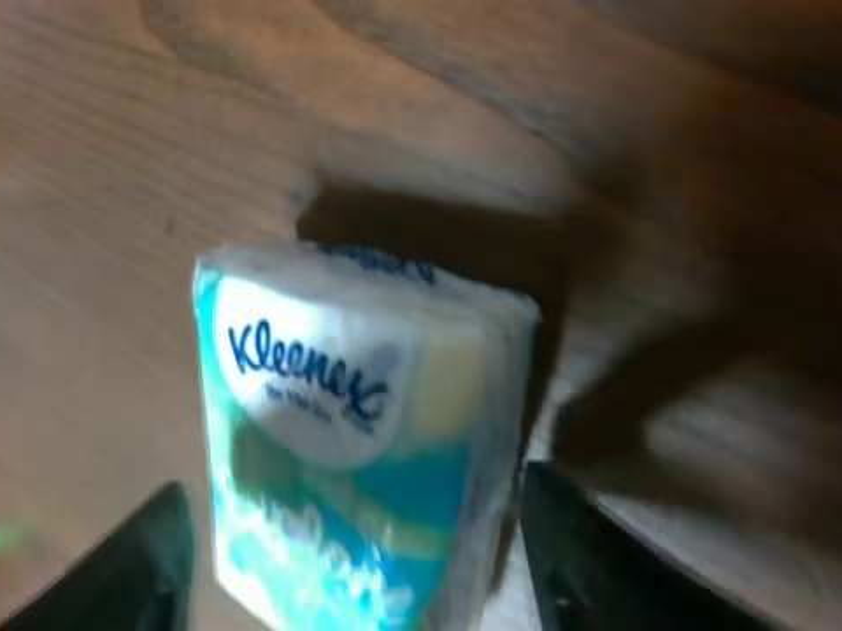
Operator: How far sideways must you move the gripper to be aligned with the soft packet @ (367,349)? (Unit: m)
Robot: Just about 0.004 m right.
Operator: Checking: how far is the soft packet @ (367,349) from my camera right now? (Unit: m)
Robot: Depth: 0.074 m.
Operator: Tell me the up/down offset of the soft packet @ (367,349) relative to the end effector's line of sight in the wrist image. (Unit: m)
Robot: Approximately 0.036 m up.
